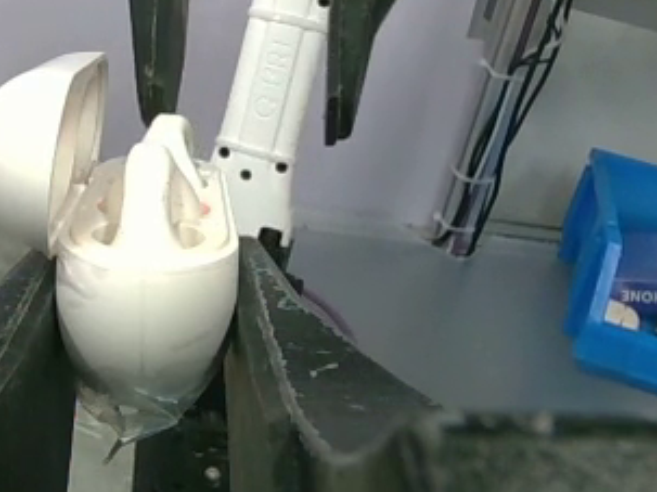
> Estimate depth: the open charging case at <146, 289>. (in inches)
Roughly 3.9 inches.
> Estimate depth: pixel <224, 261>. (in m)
Roughly 0.107 meters.
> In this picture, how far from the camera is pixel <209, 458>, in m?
Roughly 0.556 meters.
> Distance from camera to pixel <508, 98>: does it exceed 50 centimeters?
Yes.
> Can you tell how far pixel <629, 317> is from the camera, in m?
Roughly 0.789 meters.
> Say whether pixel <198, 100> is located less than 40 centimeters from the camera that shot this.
No.
